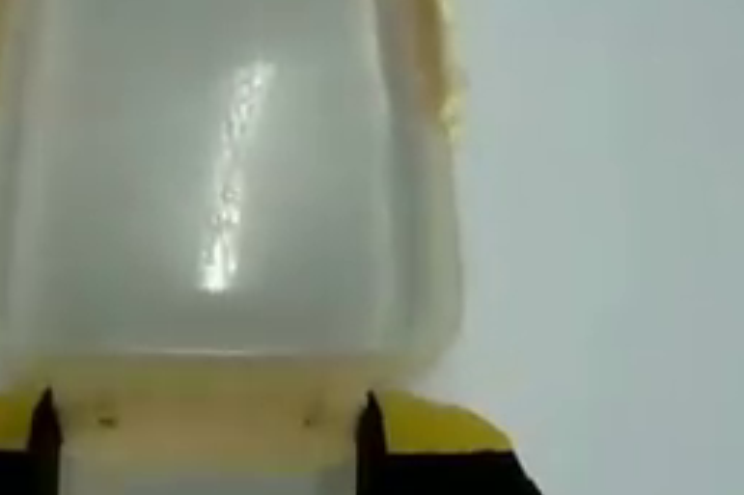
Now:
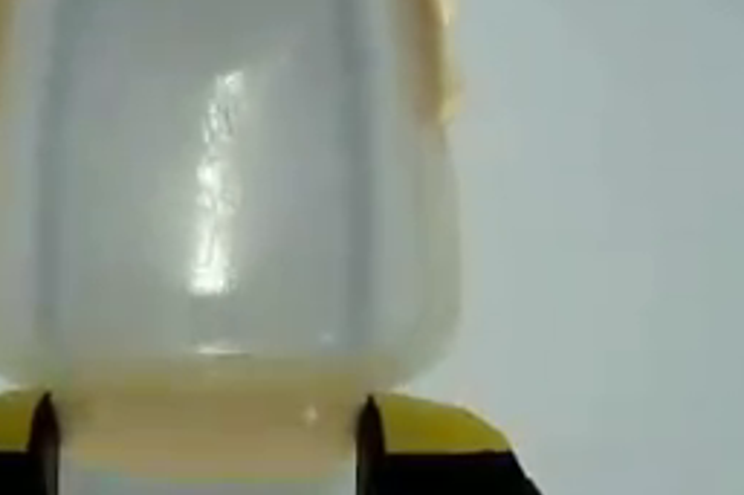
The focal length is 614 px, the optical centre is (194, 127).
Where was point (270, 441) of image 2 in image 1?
moved
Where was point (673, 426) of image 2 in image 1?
out of view
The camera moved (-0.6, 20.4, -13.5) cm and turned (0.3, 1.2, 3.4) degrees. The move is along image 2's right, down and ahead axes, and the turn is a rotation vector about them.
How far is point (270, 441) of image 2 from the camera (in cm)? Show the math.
Same point in image 1: it moved, so can't triangulate
Depth ~ 11.2 cm
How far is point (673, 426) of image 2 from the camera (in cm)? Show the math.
Same point in image 1: out of view, so can't triangulate
Depth ~ 16.8 cm
